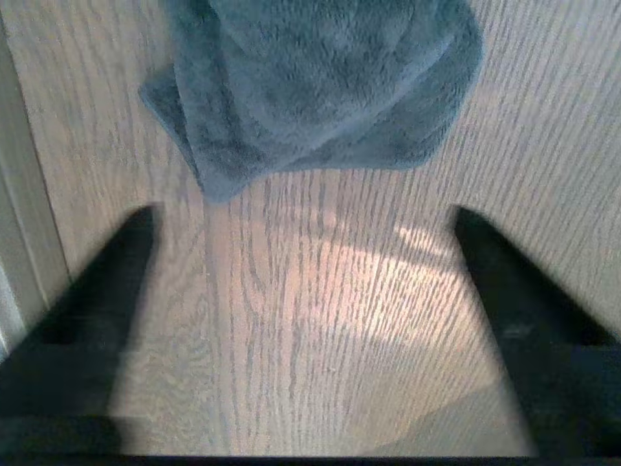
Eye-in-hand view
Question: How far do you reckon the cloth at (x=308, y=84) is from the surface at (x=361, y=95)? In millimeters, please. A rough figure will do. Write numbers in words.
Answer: twenty-seven millimetres

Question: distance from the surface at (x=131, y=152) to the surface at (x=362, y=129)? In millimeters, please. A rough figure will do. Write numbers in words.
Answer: one hundred forty-four millimetres

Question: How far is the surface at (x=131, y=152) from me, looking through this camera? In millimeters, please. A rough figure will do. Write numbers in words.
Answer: two hundred fifty-nine millimetres

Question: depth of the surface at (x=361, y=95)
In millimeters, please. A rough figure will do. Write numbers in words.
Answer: two hundred twelve millimetres

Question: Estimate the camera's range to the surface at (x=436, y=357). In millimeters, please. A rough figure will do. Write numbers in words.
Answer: three hundred fifty millimetres

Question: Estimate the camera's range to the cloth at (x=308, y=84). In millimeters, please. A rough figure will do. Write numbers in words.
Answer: two hundred six millimetres

